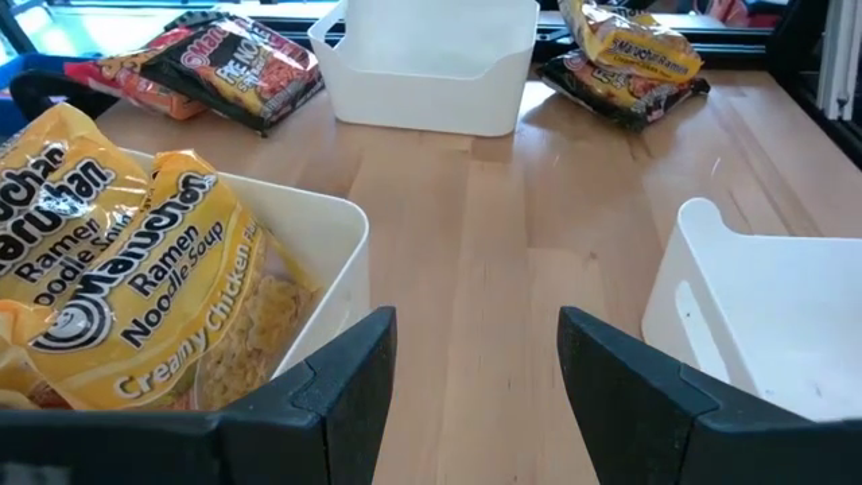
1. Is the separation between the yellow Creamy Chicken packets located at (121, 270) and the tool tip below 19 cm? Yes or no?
yes
